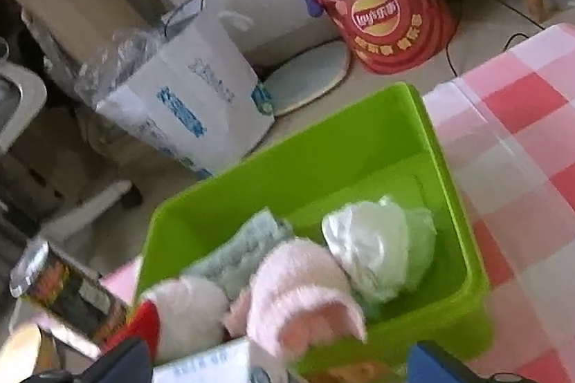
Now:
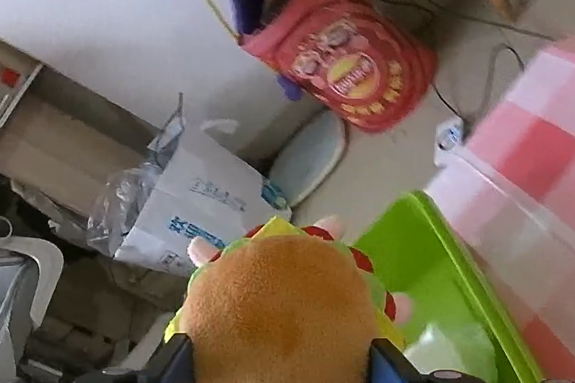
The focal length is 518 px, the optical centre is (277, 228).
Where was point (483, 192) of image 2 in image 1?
[465, 113]
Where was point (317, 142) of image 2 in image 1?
[320, 65]
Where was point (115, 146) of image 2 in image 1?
[129, 9]
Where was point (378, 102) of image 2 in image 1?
[390, 46]
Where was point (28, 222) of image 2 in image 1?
[24, 54]
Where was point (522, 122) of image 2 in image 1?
[518, 71]
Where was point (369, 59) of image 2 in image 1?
[395, 3]
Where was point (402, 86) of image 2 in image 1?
[417, 39]
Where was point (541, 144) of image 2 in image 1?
[529, 92]
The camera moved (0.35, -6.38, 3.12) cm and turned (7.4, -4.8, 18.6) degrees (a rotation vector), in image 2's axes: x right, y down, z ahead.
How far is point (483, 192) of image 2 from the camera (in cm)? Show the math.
Same point in image 1: (465, 113)
Lens distortion: too large to triangulate
Estimated depth ≈ 35.7 cm
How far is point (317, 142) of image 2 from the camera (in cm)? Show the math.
Same point in image 1: (320, 65)
Lens distortion: too large to triangulate
Estimated depth ≈ 124.1 cm
